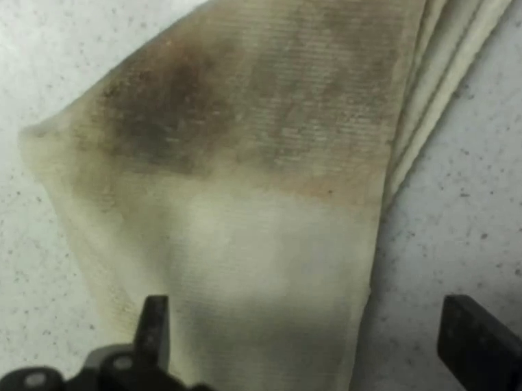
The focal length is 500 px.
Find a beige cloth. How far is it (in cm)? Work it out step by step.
Location: (210, 165)
Edge pixels: (22, 132), (378, 219)
Size in the image = sqrt((378 - 22)**2 + (219 - 132)**2) = 366 px
True size ~ 13.3 cm
Distance = focal length * true size / size in the image = 500 * 13.3 / 366 = 18.2 cm
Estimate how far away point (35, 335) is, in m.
0.230
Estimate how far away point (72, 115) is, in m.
0.181
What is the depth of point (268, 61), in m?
0.172
